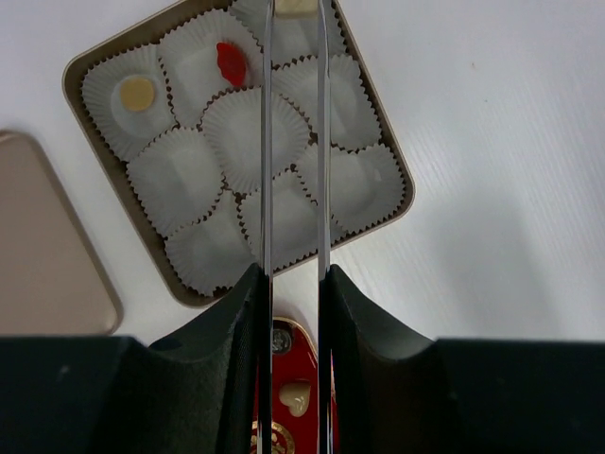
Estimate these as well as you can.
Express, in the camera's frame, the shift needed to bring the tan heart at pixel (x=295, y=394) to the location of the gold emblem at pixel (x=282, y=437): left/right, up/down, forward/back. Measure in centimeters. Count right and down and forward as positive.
[-1.2, +4.6, +1.6]
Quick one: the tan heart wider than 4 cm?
No.
